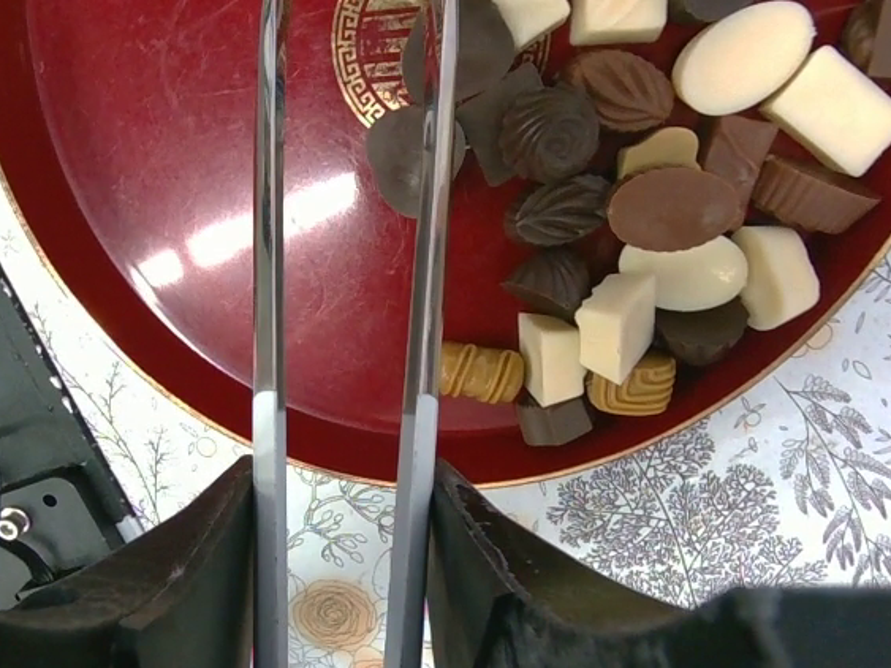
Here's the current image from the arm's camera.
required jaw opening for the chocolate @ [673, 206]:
2.5 centimeters
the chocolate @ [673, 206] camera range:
19.9 centimeters
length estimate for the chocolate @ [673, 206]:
3.5 centimeters
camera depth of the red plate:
23.6 centimeters
